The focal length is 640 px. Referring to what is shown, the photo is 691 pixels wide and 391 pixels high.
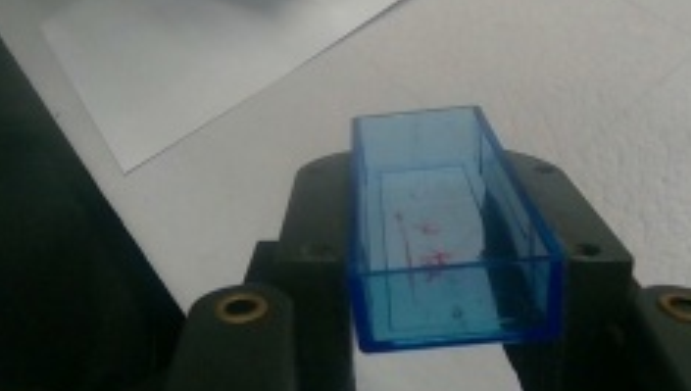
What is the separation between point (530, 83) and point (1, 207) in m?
0.213

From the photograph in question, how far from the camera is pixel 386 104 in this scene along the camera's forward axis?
234mm

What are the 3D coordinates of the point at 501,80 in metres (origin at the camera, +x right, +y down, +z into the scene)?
(0.057, -0.042, 0.231)

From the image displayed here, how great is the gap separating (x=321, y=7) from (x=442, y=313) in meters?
0.214

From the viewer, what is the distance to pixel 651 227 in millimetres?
192

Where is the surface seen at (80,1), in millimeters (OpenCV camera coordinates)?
(-123, -90, 297)

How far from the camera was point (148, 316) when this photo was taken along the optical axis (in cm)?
22.7

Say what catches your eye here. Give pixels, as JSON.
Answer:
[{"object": "blue cap", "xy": [451, 230]}]

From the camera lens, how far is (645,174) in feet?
0.661

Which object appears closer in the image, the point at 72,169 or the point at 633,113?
the point at 633,113

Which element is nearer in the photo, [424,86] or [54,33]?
[424,86]

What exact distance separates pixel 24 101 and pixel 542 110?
23.5cm

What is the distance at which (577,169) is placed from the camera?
207 millimetres

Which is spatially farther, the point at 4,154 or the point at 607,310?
the point at 4,154

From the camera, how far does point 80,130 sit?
0.833ft

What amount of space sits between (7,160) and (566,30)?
9.54 inches

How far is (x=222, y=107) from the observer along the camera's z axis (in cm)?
24.7

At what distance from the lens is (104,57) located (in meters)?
0.274
